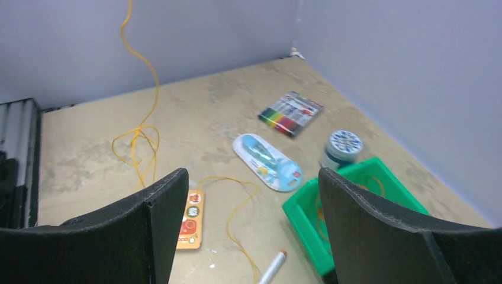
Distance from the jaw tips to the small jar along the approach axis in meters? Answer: ~0.214 metres
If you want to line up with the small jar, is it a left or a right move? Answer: right
